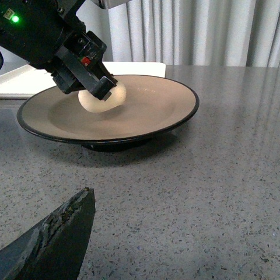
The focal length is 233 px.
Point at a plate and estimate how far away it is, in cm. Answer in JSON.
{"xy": [153, 111], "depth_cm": 34.1}
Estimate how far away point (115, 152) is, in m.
0.284
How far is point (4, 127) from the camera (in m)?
0.341
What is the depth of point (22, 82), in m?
0.528
